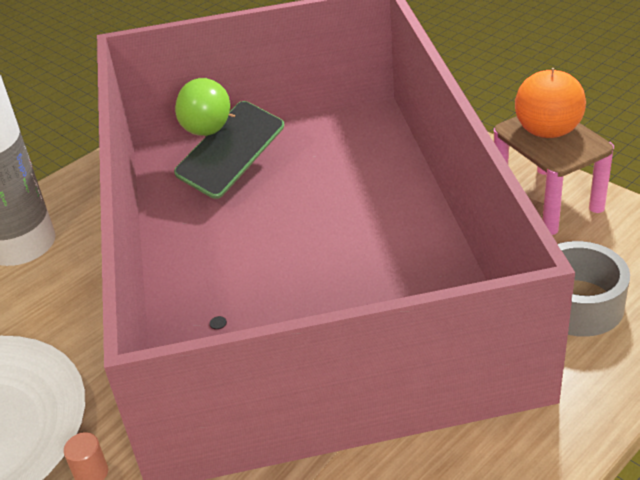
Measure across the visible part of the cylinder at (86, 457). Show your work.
Physical span ≈ 3.1 cm
Endpoints: (69, 464), (102, 452)
Span in pixels = √((102 − 69)² + (464 − 452)²) = 35 px
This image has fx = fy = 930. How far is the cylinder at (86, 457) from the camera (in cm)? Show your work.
Depth = focal length × physical span ÷ span in pixels = 930 × 3.1 ÷ 35 = 82.4 cm
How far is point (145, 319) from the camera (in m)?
1.025
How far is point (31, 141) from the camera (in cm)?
265.5
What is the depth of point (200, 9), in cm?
321.6
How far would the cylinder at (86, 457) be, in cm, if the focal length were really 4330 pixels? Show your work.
Depth = focal length × physical span ÷ span in pixels = 4330 × 3.1 ÷ 35 = 383.5 cm
